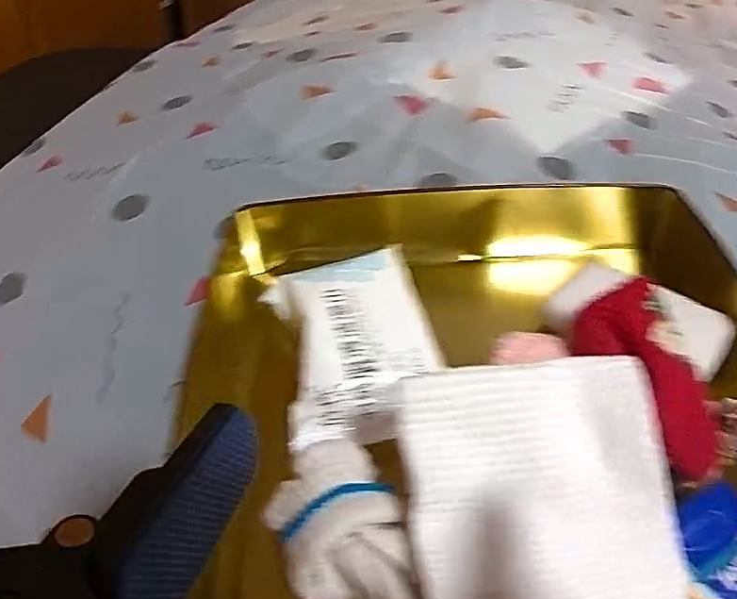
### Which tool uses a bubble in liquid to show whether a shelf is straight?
a spirit level

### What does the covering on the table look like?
It is a pale grey cover patterned with grey dots, squiggles and orange and pink triangles.

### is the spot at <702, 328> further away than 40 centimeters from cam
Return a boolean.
false

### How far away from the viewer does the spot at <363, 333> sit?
approx. 27.8 centimeters

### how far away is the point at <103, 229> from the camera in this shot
approx. 41.7 centimeters

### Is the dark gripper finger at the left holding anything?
no, nothing that can be seen

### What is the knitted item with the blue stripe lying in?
a shiny gold tray

